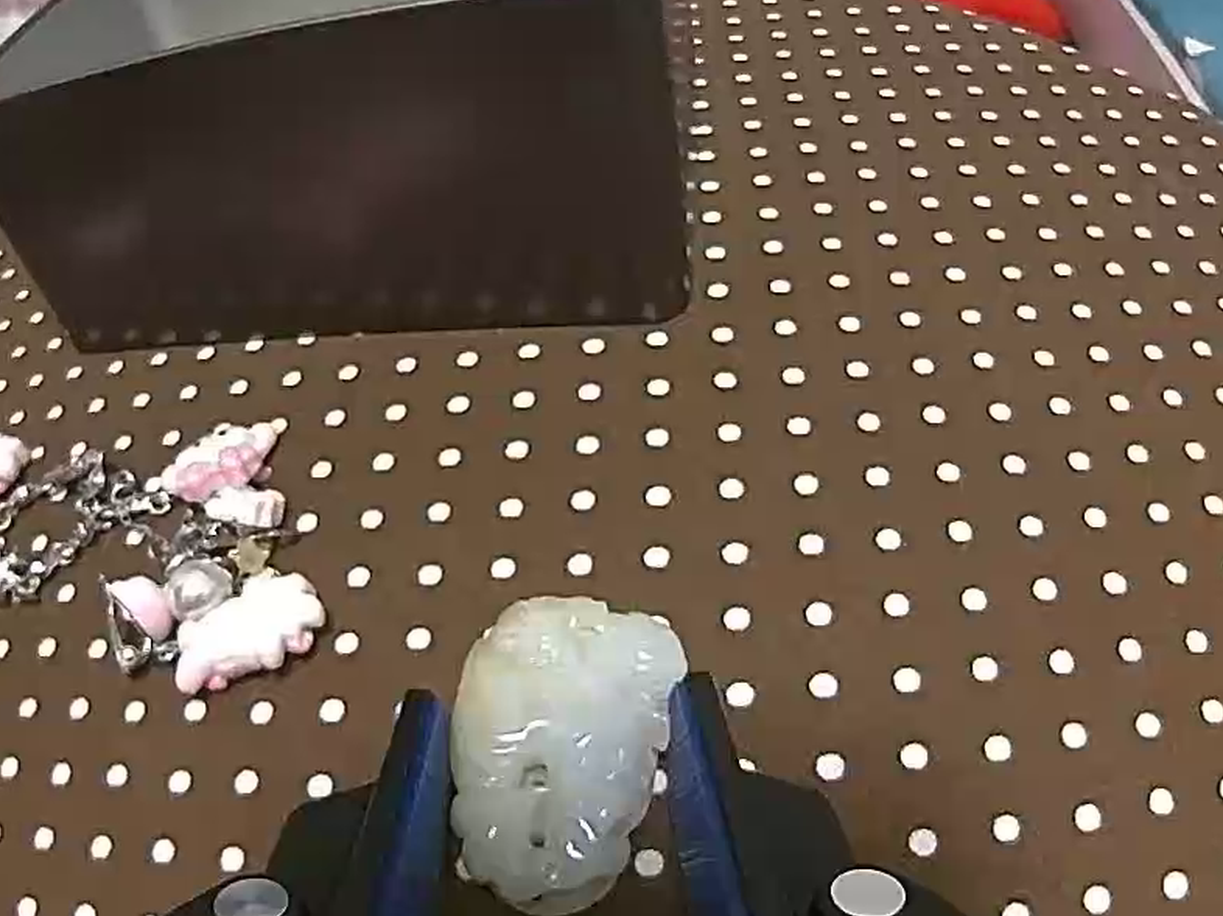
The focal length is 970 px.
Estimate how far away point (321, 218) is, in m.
0.167
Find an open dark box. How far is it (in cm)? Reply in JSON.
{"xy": [347, 142], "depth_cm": 15.2}
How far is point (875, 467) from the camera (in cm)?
15.2
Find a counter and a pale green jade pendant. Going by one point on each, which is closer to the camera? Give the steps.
Counter: pixel (1033, 546), depth ≈ 13.6 cm
Pale green jade pendant: pixel (562, 769), depth ≈ 11.6 cm
Comparison: 11.6 < 13.6
Closer to the camera: pale green jade pendant
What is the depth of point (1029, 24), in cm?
96.4
